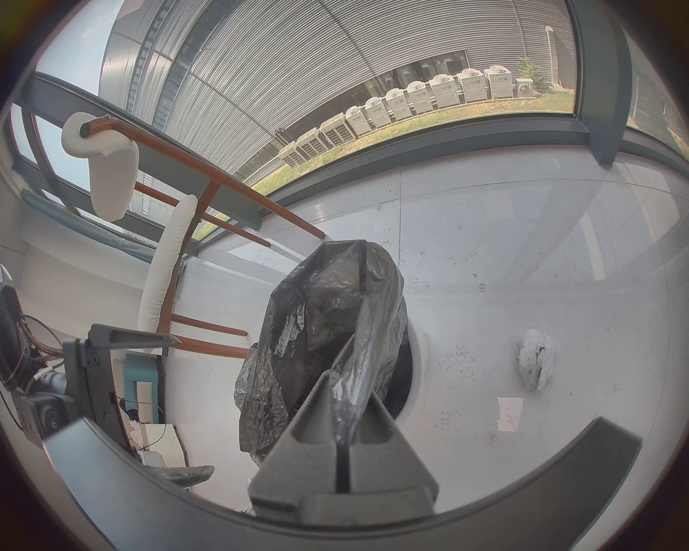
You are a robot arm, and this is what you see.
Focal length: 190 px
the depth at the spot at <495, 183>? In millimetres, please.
370

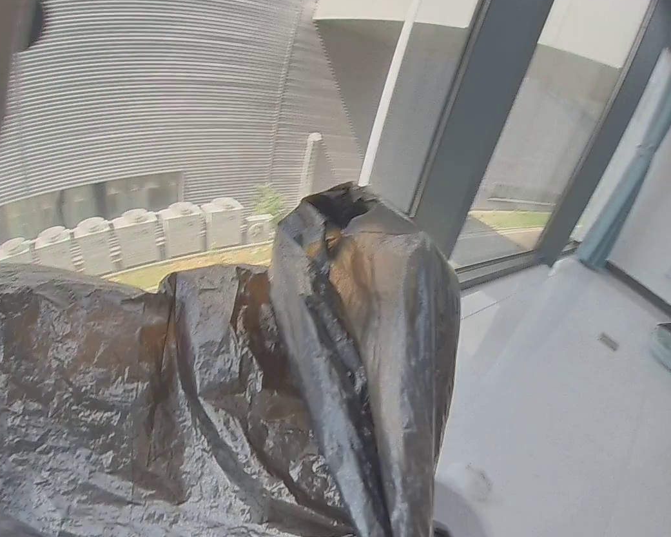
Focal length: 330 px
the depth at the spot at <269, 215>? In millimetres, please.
794

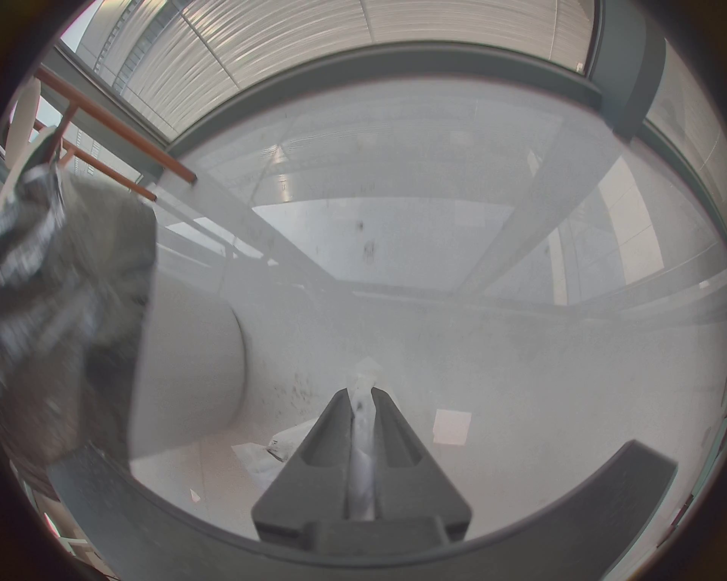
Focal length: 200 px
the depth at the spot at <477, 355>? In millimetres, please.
132

